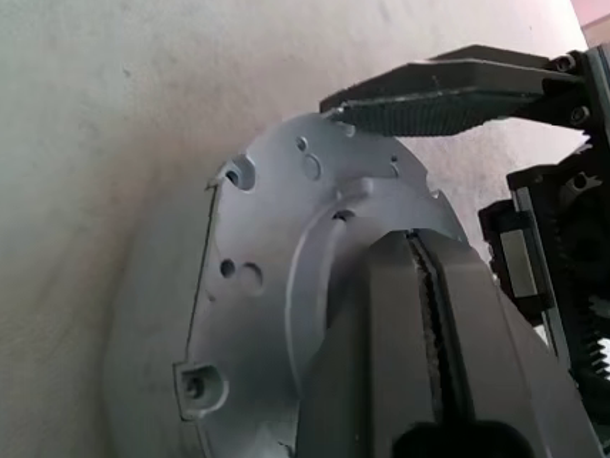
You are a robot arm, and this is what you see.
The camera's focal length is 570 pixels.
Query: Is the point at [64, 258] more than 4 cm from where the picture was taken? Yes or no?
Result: Yes.
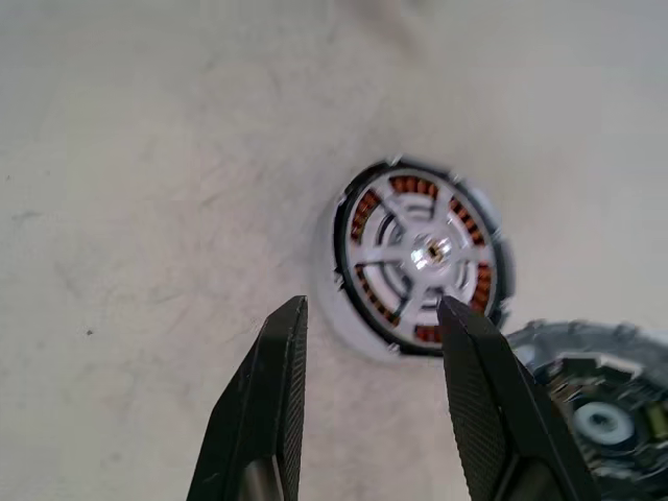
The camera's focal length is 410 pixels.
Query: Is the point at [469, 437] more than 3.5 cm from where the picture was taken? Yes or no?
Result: Yes.
